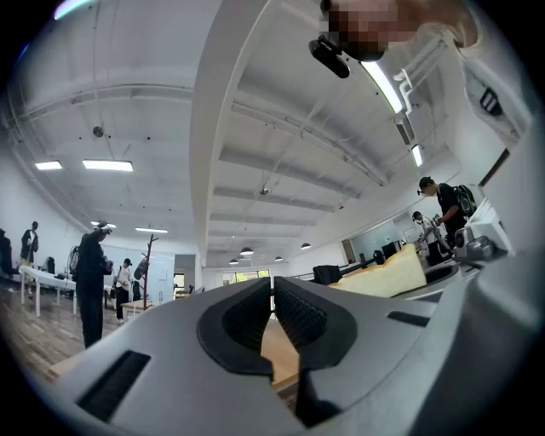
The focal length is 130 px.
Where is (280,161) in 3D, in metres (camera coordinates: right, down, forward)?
(0.199, -1.256, 2.823)

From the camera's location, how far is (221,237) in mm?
5894

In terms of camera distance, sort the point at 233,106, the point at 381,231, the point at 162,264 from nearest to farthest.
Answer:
the point at 233,106, the point at 162,264, the point at 381,231

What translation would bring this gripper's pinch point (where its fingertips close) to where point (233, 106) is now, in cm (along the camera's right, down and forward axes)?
(-60.0, -176.5, 148.9)

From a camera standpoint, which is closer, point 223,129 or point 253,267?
point 223,129

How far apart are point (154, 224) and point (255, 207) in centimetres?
461.0

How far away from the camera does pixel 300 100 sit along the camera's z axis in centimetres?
174.3

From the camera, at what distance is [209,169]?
1.175 metres

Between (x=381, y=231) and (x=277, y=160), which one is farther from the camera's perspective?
(x=381, y=231)

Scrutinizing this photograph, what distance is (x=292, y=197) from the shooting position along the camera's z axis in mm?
4741

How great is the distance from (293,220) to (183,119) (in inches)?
219.35

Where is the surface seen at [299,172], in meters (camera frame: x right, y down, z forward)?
(0.782, -1.245, 3.528)

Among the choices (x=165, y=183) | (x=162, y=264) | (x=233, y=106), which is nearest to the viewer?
(x=233, y=106)

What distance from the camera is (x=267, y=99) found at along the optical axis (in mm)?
1657

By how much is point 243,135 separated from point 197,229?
209.9cm

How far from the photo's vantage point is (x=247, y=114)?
67.65 inches

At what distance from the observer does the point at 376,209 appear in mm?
4507

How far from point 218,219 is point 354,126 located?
5133mm

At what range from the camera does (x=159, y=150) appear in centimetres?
210.3

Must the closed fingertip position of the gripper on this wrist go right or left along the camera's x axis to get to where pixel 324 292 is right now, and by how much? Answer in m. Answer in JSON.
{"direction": "right", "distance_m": 0.026}

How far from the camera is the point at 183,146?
2.238 metres

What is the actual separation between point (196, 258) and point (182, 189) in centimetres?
309.2

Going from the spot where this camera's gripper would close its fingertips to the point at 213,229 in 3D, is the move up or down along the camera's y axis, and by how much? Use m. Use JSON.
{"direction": "down", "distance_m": 0.570}

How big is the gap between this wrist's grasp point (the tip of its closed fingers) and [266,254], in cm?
706.7

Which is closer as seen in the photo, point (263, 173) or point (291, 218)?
point (263, 173)

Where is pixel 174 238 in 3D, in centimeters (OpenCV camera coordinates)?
(-409.4, 97.2, 466.1)

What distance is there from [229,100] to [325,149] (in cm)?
215.7
